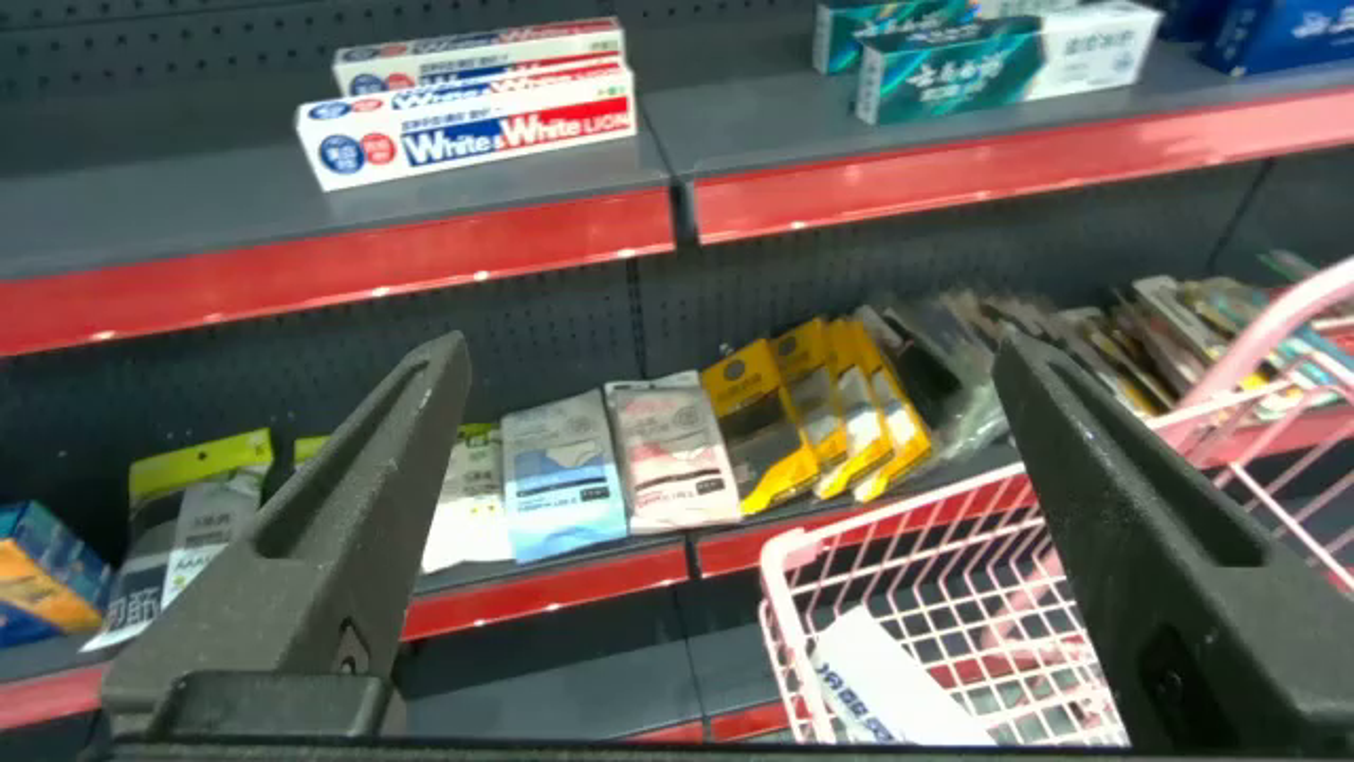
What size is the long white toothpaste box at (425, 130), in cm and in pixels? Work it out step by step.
Physical size: about 21.2 cm
Edge pixels: (304, 149), (632, 100)
Size in pixels = sqrt((632 - 304)^2 + (149 - 100)^2) = 332 px
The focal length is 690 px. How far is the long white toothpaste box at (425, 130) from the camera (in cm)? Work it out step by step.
Depth = focal length * physical size / size in pixels = 690 * 21.2 / 332 = 44.1 cm
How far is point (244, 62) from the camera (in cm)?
60.7
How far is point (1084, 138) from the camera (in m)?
0.470
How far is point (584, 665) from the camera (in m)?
1.064
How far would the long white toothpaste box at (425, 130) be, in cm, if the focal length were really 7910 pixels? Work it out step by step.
Depth = focal length * physical size / size in pixels = 7910 * 21.2 / 332 = 505.1 cm
